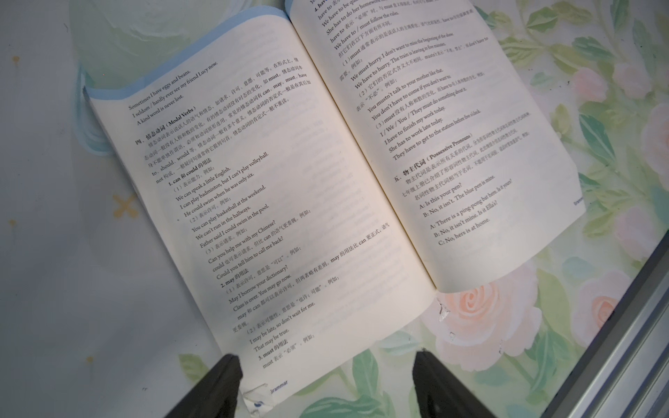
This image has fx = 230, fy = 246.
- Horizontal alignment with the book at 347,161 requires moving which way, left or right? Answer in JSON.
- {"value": "right"}
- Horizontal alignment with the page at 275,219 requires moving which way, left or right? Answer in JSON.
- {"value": "left"}
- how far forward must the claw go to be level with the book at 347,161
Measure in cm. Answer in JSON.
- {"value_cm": 13.2}
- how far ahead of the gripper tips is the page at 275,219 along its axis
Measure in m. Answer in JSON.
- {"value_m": 0.107}
